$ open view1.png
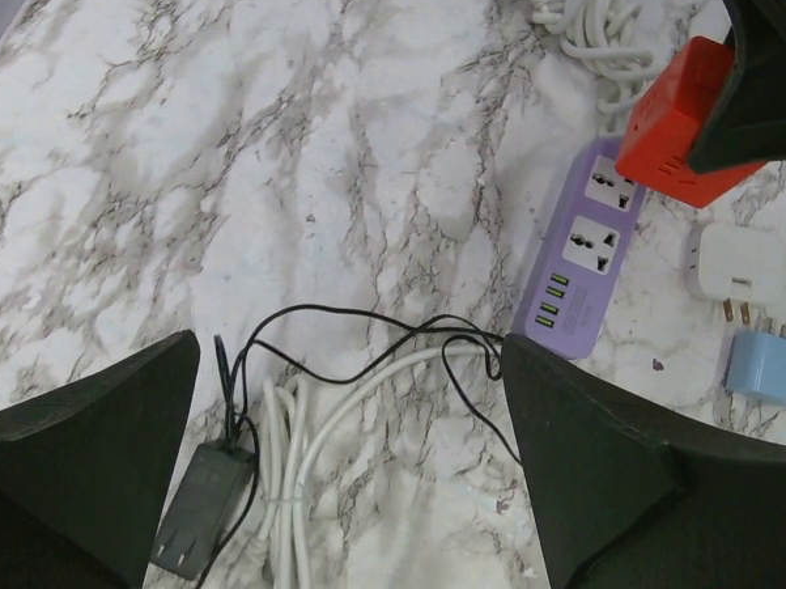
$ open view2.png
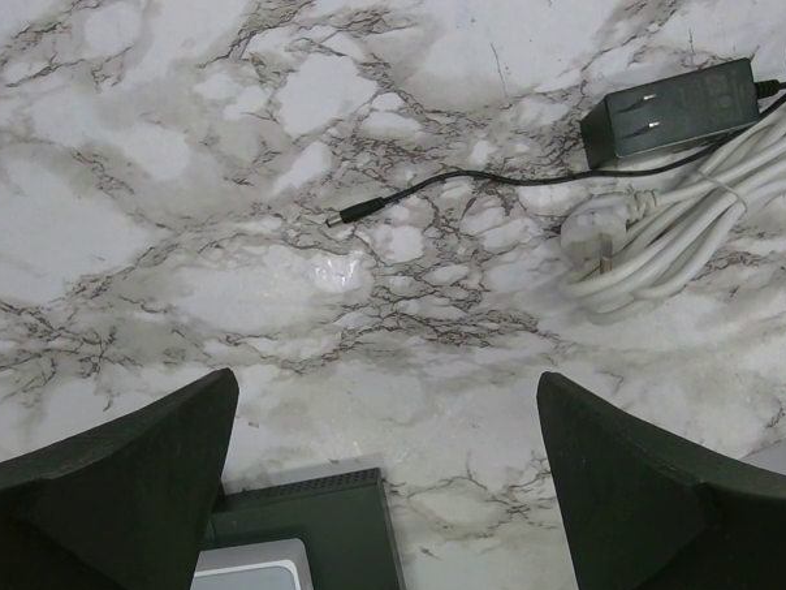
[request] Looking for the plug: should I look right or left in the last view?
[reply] right
